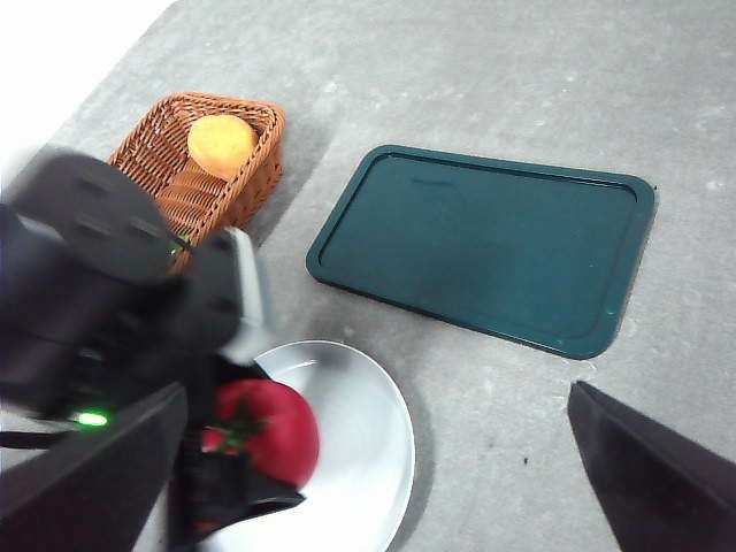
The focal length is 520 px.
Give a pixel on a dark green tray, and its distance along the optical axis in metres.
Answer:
[483, 247], 0.430 metres

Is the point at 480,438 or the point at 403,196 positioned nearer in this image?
the point at 480,438

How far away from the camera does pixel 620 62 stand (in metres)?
0.493

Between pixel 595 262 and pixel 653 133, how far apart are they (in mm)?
139

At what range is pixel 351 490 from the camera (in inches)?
14.24

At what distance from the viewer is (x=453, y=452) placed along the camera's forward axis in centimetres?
35.8

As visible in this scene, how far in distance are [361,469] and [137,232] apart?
237mm

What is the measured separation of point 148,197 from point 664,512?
0.692 feet

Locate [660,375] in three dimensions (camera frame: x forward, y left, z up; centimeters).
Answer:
(34.1, -18.6, -6.6)

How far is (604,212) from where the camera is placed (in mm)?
411

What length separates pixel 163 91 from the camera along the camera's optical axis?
0.733 meters

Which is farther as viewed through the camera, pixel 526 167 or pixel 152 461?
pixel 526 167

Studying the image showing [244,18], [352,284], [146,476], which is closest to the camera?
[146,476]

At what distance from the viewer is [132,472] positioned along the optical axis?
10.1 centimetres

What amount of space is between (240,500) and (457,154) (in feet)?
1.175

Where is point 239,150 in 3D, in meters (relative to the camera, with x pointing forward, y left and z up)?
(0.511, 0.135, 0.123)

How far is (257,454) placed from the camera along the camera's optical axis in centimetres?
27.0

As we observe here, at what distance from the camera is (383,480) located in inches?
14.03
